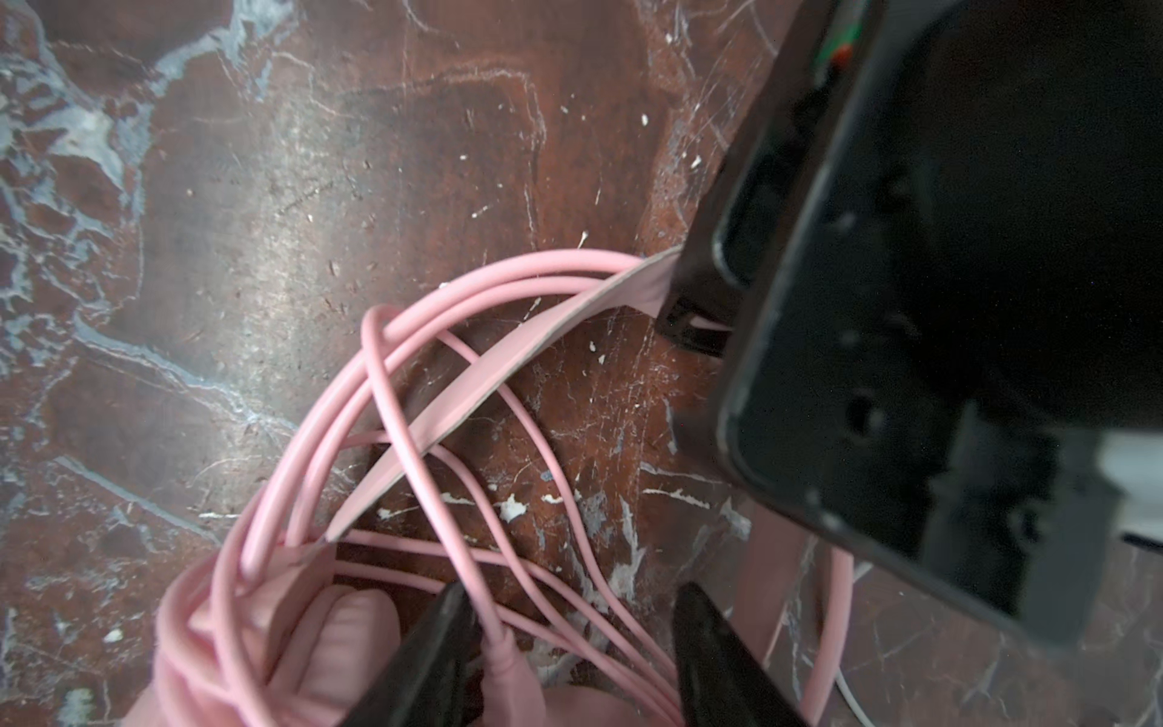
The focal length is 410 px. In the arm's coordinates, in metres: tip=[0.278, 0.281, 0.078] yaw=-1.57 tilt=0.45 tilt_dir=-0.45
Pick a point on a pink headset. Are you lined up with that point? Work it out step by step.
Pink headset: pixel (232, 604)
Spot straight below the gripper: (525, 491)
Gap right in the picture: about -0.069 m
Gap up in the picture: about 0.005 m, after correcting for the viewing angle (in raw pixels, the point is below the landing spot)
Picture right, in the arm's axes = (cos(yaw), sin(yaw)) = (cos(-1.57), sin(-1.57)) = (0.001, -1.000)
Picture up, in the arm's axes = (-sin(yaw), cos(yaw)) = (1.000, 0.001)
Move = gap right * picture right + gap up * picture up = -0.069 * (0.001, -1.000) + 0.005 * (1.000, 0.001) = (0.005, 0.069) m
Goal = tip + move = (0.278, 0.281) + (0.005, 0.069) = (0.283, 0.350) m
Distance to move = sqrt(0.005^2 + 0.069^2) = 0.069 m
Lined up (within 0.02 m)? 0.069 >= 0.02, so no
